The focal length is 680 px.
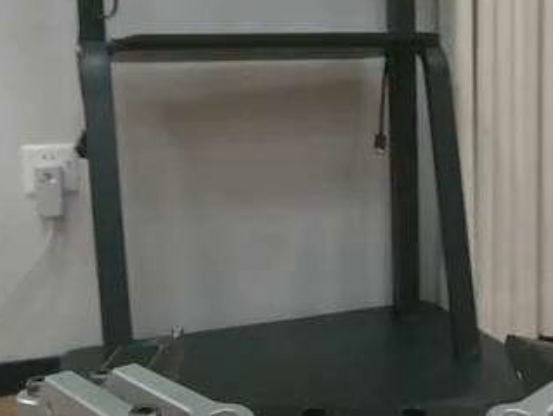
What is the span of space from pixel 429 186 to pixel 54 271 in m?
0.690

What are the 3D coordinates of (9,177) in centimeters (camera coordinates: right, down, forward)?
(-45.0, -5.2, 117.1)

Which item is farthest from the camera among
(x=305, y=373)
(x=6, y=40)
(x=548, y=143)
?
(x=548, y=143)

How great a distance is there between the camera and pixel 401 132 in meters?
1.200

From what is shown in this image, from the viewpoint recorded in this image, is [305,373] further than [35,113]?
No

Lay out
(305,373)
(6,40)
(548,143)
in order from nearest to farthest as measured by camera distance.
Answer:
(305,373) → (6,40) → (548,143)

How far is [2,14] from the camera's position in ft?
3.708

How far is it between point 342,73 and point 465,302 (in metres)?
0.493

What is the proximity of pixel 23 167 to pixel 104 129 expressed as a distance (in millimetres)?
316

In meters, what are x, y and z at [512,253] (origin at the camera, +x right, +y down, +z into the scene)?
(0.441, 0.086, 1.245)

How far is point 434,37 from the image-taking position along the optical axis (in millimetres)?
1021

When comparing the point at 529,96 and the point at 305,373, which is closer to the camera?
the point at 305,373

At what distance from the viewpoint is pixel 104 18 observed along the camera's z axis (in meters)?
1.035

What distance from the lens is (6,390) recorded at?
1203mm

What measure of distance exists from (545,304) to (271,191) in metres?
0.567

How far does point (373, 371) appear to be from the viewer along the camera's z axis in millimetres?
1041

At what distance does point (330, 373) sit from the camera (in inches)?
41.08

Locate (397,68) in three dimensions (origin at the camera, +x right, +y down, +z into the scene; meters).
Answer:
(0.215, -0.247, 1.183)

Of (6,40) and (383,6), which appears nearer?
(6,40)

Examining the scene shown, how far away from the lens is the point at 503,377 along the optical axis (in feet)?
3.257

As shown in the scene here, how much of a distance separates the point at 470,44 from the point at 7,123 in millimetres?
810

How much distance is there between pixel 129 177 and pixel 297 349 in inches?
16.57

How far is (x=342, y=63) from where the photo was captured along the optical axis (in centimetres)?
127.3
